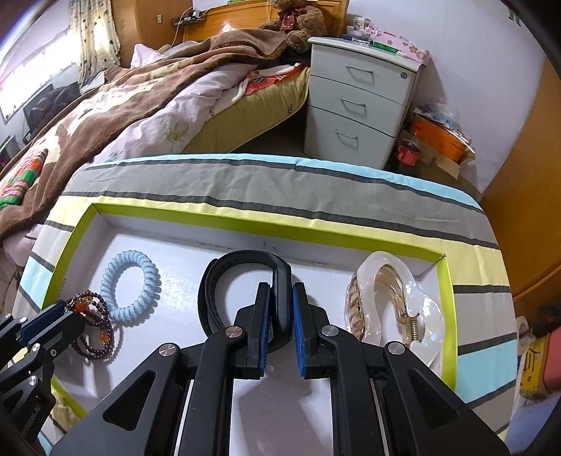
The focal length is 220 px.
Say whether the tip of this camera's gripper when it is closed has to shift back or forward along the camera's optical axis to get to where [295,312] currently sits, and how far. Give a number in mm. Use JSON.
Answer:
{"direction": "back", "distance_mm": 35}

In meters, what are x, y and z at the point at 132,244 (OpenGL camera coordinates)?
(-0.118, -0.007, -0.146)

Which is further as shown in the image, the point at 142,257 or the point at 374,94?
the point at 374,94

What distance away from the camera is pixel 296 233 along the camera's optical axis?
0.404 ft

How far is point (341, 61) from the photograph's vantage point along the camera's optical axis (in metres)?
0.550

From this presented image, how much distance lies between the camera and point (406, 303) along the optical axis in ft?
0.318

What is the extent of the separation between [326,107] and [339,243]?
81.5 cm

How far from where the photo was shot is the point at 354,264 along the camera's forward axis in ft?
0.437

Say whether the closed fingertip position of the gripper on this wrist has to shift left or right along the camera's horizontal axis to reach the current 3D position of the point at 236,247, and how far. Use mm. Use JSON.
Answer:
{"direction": "left", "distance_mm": 29}

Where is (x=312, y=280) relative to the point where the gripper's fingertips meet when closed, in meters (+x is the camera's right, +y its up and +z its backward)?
(0.021, 0.008, -0.005)

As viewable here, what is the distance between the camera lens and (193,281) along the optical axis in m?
0.133

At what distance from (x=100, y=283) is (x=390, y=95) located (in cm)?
84.8

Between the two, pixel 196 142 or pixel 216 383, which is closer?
pixel 216 383

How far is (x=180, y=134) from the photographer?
42.9cm

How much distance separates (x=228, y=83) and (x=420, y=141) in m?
0.804

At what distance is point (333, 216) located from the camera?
0.165 meters

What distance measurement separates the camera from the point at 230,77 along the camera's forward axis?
0.537m

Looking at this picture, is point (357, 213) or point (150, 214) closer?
point (150, 214)

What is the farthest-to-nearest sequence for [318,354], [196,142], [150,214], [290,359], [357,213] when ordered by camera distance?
[196,142], [357,213], [150,214], [290,359], [318,354]

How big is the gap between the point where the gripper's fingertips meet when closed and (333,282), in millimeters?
35

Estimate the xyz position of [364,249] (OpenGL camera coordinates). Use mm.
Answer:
(51, -8, -122)

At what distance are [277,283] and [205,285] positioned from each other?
4.3 cm

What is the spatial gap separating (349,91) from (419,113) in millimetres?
423

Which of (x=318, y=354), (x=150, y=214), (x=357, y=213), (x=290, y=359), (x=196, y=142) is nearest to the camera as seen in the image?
(x=318, y=354)

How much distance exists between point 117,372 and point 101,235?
0.390 feet

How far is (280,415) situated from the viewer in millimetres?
89

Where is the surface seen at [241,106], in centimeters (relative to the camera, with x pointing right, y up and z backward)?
(-11.7, 40.6, -58.6)
